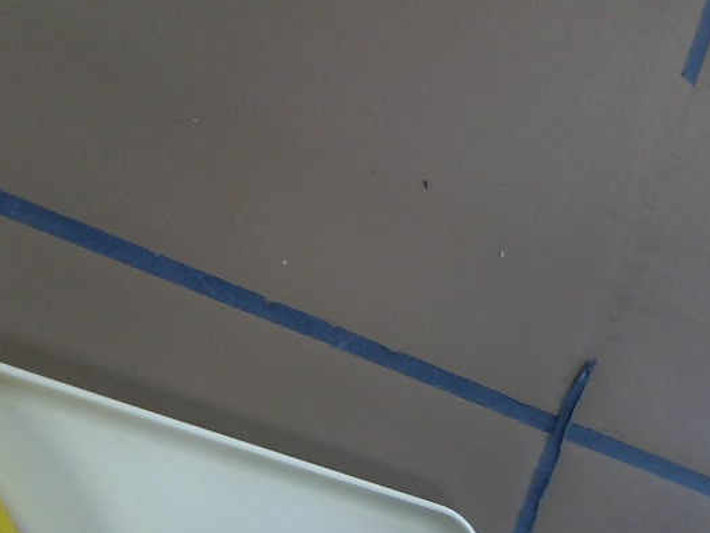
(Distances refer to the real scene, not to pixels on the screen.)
the spot at (591, 252) / the spot at (464, 445) distance:
123 millimeters
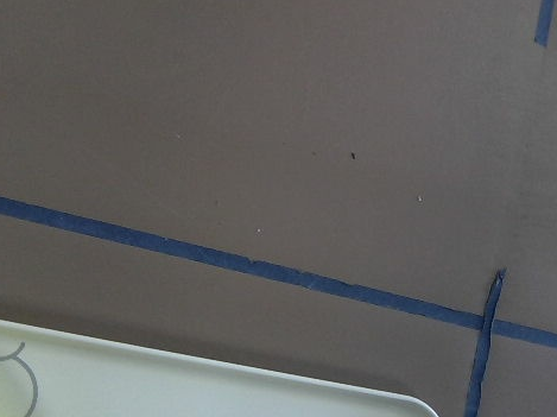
the spot at (437, 335) / the spot at (140, 351) distance:
191 millimeters
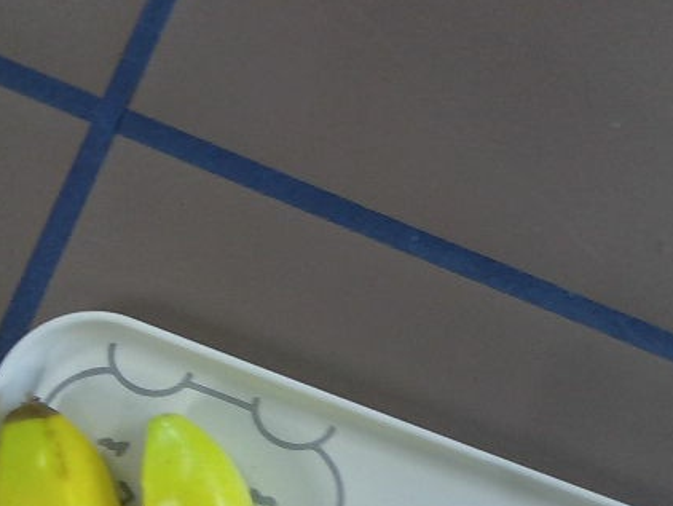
the spot at (480, 74) / the spot at (397, 359) distance:
110 millimeters
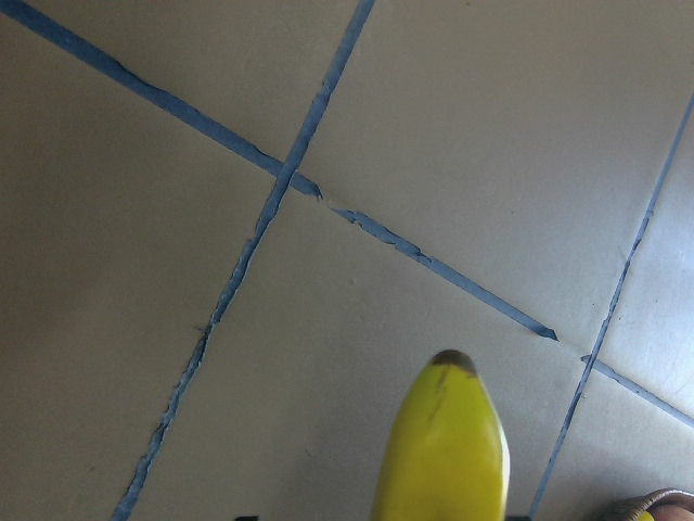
the spot at (410, 323) / the spot at (592, 340) distance:
248 millimeters
